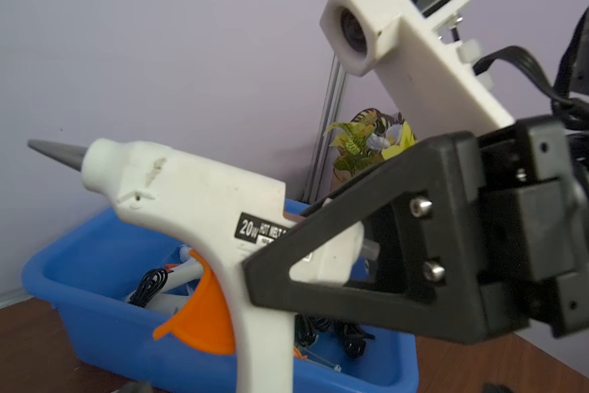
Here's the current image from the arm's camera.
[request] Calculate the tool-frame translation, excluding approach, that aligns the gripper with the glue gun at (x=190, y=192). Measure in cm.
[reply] 4.2 left, then 3.3 up
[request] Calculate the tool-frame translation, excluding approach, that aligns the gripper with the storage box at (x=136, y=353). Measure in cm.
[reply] 17.5 left, then 20.3 down
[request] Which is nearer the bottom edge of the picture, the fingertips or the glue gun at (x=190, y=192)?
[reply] the fingertips
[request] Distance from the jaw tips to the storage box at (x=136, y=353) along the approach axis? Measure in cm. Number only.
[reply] 18.1
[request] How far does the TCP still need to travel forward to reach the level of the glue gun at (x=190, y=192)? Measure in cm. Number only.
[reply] 4.7
